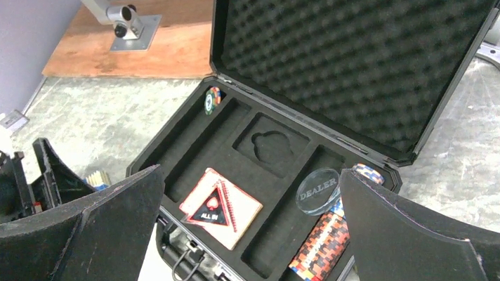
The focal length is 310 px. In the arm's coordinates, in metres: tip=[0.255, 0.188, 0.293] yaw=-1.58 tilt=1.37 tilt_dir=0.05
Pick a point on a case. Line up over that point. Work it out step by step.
Case: pixel (346, 44)
Spot straight below the gripper: (312, 244)
Error right in the image ~ 0.067 m
Error up in the image ~ 0.218 m
Image right, in the arm's axes = (cos(yaw), sin(yaw)) = (cos(-1.58), sin(-1.58)) = (-0.009, -1.000)
Image up, in the arm's axes = (-sin(yaw), cos(yaw)) = (1.000, -0.009)
Move = error right * image right + error up * image up = 0.067 * (-0.009, -1.000) + 0.218 * (1.000, -0.009) = (0.217, -0.069) m
New position = tip + move = (0.255, 0.188) + (0.217, -0.069) = (0.472, 0.119) m
Distance to move = sqrt(0.217**2 + (-0.069)**2) = 0.228 m
Lined up before moving (within 0.02 m)? 0.228 >= 0.02, so no
